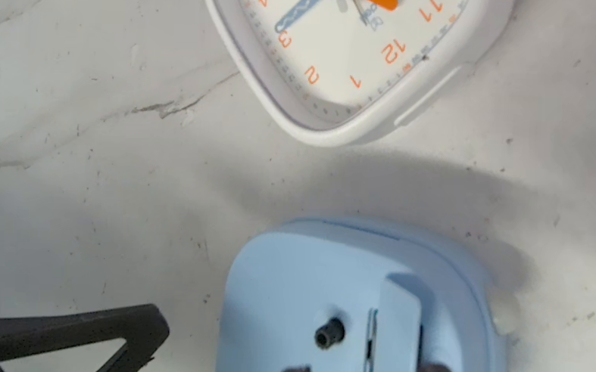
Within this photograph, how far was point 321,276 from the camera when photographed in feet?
0.528

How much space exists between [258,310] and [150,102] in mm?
139

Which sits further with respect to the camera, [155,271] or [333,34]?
[155,271]

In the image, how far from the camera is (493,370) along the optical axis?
149mm

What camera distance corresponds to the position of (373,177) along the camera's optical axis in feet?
0.632

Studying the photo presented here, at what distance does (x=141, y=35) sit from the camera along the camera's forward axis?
0.905 ft

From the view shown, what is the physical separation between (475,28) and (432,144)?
5.4 centimetres

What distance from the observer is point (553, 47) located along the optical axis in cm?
14.9

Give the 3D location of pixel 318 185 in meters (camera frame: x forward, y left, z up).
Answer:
(0.209, -0.009, 0.001)

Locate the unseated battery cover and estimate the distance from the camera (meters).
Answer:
(400, 330), 0.146 meters

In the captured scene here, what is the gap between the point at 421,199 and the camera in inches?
7.13

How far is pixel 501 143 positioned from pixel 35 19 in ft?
1.013

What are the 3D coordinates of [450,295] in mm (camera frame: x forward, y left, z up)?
(140, -42, -27)

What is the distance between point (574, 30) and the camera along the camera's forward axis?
145 millimetres

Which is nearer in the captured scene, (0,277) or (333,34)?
(333,34)

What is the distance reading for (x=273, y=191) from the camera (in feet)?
0.732

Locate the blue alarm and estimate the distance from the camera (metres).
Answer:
(272,283), 0.173 metres

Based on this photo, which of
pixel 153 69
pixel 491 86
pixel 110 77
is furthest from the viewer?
pixel 110 77

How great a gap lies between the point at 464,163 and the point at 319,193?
0.202 ft
